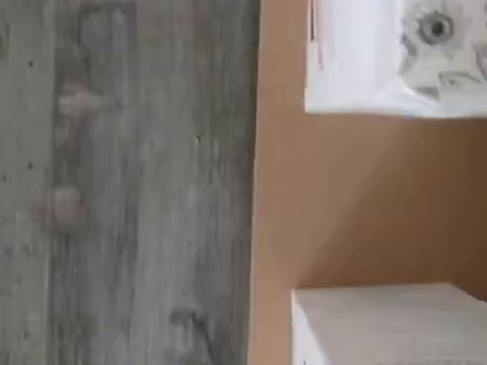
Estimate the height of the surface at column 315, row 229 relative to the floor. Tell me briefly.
It's 7.2 cm up.
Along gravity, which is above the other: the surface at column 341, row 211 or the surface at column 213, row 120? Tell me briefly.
It's the surface at column 341, row 211.
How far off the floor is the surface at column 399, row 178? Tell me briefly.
It's 7.4 cm up.
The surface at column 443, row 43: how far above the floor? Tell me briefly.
It's 25.6 cm up.
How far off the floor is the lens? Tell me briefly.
It's 42.7 cm up.
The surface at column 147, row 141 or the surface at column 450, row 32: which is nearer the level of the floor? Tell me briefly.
The surface at column 147, row 141 is lower.
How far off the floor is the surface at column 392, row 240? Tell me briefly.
Its height is 7.4 cm.
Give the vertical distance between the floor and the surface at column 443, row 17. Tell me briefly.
It's 25.6 cm up.
